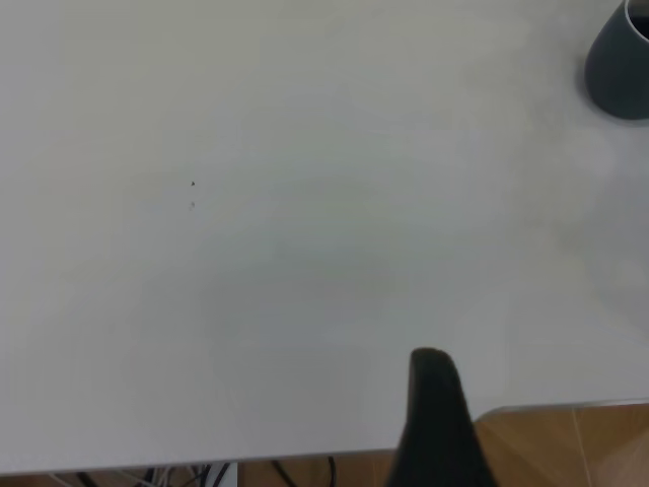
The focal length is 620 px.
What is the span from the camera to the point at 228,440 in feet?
1.48

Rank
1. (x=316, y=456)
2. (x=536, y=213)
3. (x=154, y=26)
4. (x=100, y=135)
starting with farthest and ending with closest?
(x=154, y=26), (x=100, y=135), (x=536, y=213), (x=316, y=456)

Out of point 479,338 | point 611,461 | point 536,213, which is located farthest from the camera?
point 611,461

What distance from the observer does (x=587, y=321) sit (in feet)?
1.60

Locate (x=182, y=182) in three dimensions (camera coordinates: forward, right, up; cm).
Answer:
(54.3, -13.0, 6.0)

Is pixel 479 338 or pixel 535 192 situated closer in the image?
pixel 479 338

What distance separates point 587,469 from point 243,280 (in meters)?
1.14

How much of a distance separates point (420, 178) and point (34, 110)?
1.173ft

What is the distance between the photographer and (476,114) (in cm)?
57.1

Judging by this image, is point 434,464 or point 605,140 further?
point 605,140

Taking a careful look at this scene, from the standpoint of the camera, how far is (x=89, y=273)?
50.7 cm

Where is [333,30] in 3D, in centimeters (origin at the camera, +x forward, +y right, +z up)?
(61.5, 0.2, 21.7)

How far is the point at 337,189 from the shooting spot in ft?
1.77

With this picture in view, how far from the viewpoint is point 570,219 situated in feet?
1.72

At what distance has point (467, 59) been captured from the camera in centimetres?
59.9

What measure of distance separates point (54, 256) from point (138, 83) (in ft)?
0.60

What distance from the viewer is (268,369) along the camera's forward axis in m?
0.47

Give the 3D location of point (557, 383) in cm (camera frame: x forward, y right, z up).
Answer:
(46.7, 16.8, -9.9)

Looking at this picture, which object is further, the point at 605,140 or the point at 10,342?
the point at 605,140

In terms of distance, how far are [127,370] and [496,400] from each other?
27.7 cm

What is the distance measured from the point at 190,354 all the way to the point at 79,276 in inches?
4.55

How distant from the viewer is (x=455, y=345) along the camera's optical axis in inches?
18.88

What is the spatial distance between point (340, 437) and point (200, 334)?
0.438 ft
